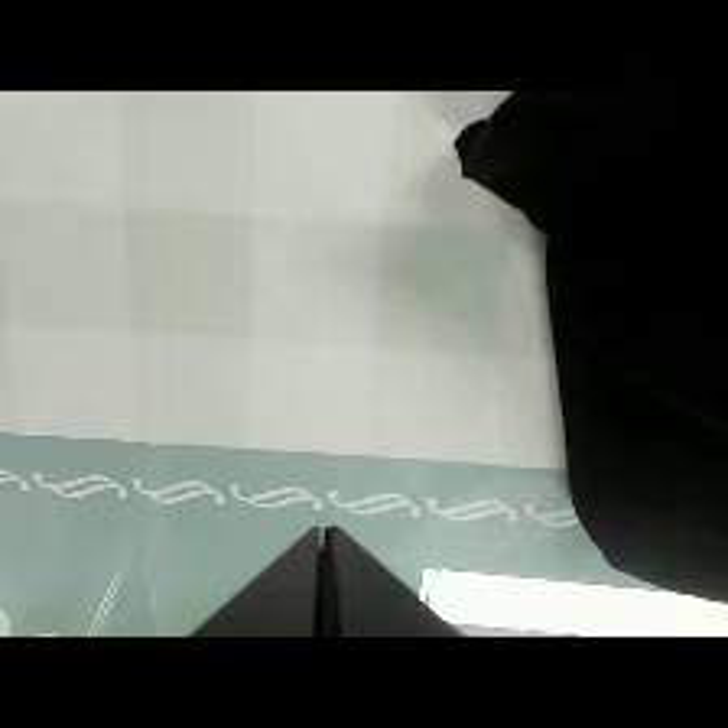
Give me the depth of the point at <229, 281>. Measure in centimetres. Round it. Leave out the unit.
25
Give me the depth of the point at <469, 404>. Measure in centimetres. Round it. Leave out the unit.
27
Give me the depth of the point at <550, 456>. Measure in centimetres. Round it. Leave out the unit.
28
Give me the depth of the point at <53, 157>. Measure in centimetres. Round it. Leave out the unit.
23
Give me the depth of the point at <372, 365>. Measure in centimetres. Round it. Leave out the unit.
26
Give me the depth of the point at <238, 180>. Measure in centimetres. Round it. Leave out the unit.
24
